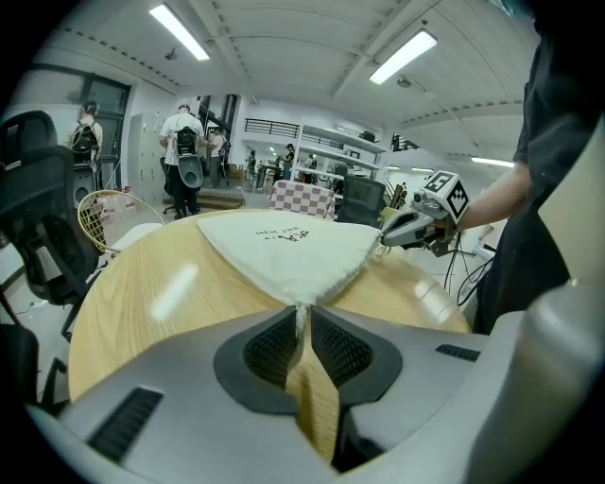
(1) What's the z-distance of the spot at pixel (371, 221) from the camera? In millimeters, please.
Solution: About 1652 millimeters
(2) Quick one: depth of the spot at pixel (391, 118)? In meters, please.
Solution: About 2.702 meters
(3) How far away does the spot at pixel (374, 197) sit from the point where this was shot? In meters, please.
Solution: About 1.493 meters
